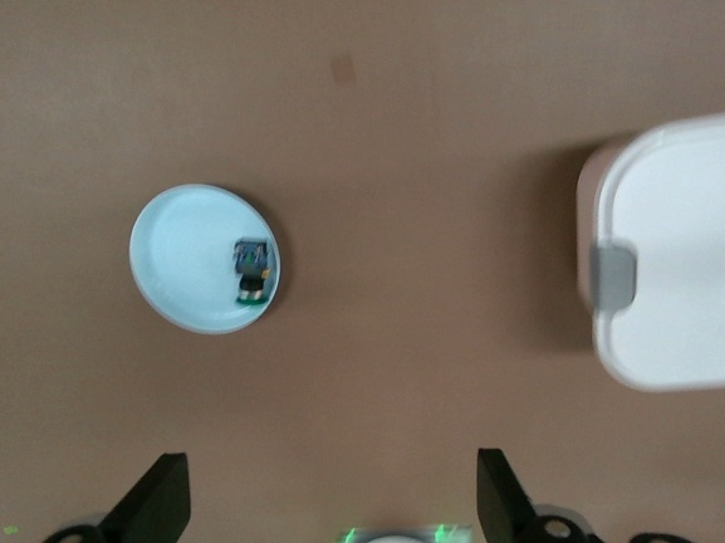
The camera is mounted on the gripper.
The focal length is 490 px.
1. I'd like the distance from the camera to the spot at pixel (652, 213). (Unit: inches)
15.5 in
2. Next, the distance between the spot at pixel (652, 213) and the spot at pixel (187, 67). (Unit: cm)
48.5 cm
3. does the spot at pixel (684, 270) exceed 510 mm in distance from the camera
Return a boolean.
false
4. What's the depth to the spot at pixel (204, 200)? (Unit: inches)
22.8 in
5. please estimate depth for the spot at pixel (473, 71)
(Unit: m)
0.513 m
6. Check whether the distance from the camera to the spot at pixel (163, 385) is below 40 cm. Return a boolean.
false
